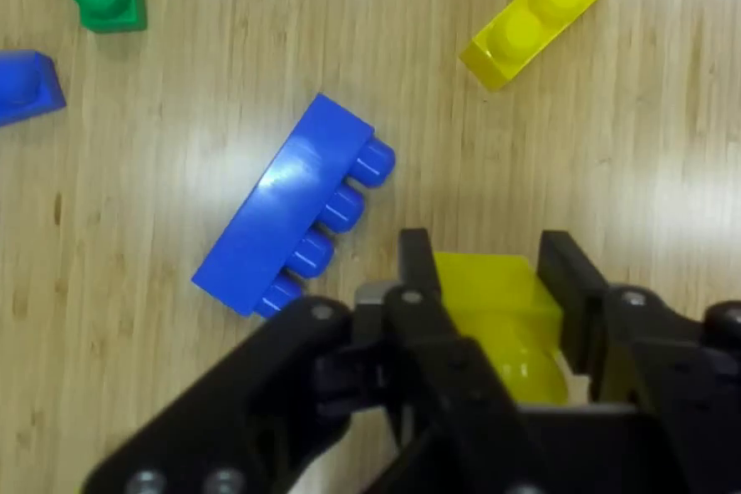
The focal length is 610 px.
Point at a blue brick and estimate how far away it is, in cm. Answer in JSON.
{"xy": [286, 206], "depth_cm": 33.6}
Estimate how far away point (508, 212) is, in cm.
37.6
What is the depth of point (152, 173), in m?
0.36
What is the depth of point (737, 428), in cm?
8.2
